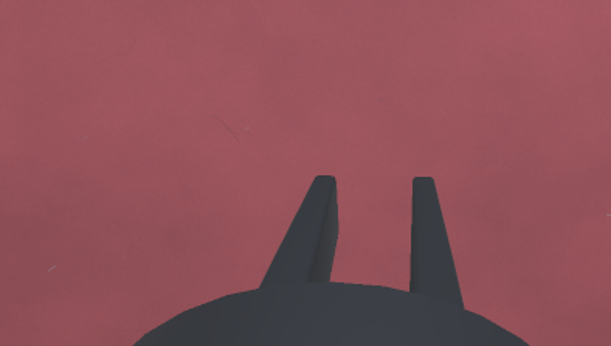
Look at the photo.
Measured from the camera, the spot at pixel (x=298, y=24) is 0.18 metres away.
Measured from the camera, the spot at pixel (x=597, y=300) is 0.21 metres away.
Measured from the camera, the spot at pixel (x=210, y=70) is 0.19 metres away.
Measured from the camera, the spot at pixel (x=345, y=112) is 0.19 metres away.
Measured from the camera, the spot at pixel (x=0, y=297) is 0.24 metres away.
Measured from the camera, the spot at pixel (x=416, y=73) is 0.18 metres away.
